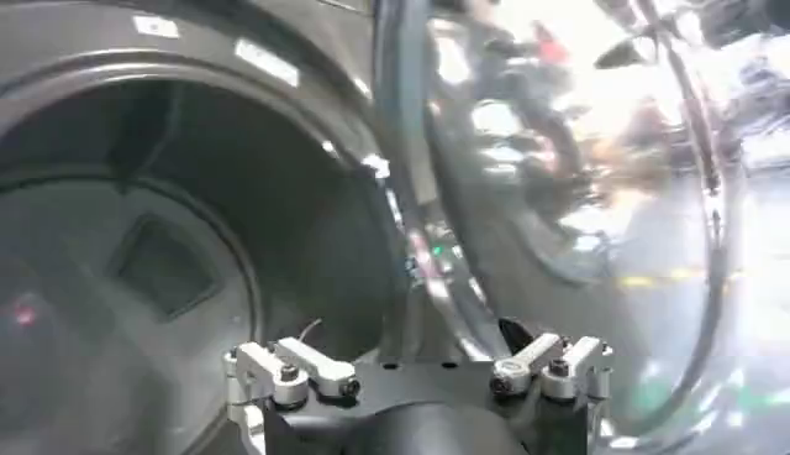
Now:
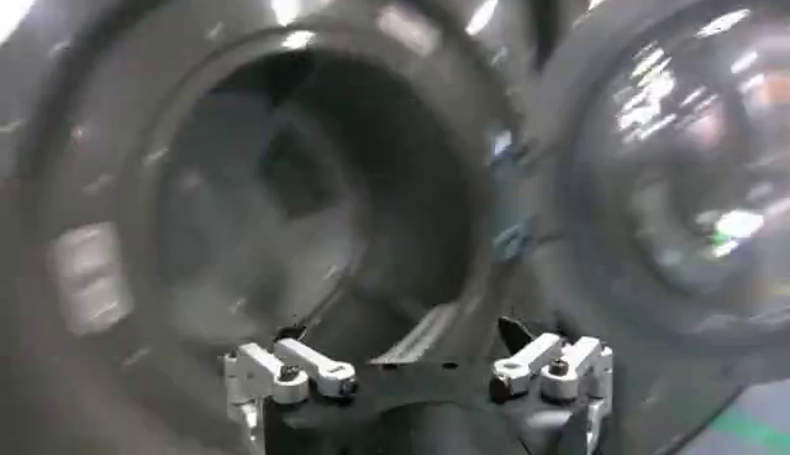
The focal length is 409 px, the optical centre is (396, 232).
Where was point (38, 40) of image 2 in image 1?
out of view
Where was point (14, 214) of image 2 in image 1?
out of view
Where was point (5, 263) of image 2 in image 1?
out of view
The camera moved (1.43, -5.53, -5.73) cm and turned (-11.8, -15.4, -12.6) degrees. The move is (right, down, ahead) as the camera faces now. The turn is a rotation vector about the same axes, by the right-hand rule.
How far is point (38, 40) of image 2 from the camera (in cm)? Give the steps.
Same point in image 1: out of view, so can't triangulate
Depth: about 30.6 cm
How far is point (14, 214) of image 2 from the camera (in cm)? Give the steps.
Same point in image 1: out of view, so can't triangulate
Depth: about 30.6 cm
